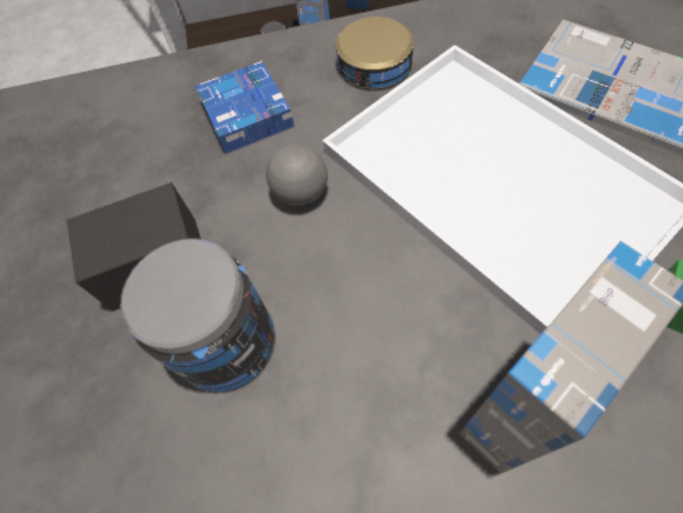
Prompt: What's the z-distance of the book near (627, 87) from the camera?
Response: around 492 mm

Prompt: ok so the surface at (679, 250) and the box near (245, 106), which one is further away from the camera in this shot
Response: the box near (245, 106)

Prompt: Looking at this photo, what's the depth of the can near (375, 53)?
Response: around 509 mm

